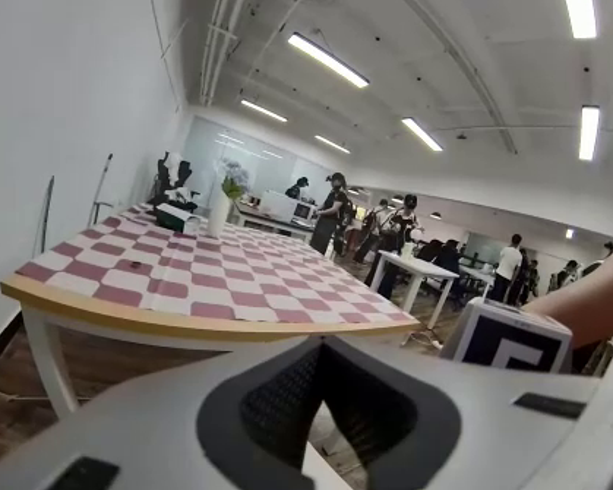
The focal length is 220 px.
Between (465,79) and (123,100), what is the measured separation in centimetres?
363.6

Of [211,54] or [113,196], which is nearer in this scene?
[113,196]

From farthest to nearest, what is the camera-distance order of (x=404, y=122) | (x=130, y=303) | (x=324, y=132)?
(x=324, y=132)
(x=404, y=122)
(x=130, y=303)

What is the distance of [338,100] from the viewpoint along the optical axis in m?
3.606

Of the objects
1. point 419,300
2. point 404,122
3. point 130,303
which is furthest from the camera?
point 419,300

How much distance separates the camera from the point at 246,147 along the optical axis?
3937mm

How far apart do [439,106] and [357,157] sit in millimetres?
2260

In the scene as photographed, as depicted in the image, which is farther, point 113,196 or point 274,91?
point 274,91

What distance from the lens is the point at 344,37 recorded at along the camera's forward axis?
2.073 metres

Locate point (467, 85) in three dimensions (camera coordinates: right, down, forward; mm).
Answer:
(2105, -2065, 2087)

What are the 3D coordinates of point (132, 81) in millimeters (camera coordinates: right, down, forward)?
(-1332, -1223, 1174)

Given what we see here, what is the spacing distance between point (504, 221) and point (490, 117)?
2.227 meters

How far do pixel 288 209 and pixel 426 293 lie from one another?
3.200 m

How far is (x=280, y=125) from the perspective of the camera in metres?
4.064

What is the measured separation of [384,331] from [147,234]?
75.1 centimetres

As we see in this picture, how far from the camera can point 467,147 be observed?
3410mm

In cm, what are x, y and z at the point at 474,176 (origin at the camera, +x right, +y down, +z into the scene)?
(309.5, -123.8, 336.9)

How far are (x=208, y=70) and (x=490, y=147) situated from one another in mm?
4819

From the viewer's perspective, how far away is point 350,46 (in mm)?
2200

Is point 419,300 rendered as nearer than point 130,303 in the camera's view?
No

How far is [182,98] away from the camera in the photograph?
2.819 meters

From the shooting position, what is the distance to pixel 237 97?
145.06 inches

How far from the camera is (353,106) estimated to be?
3650 millimetres
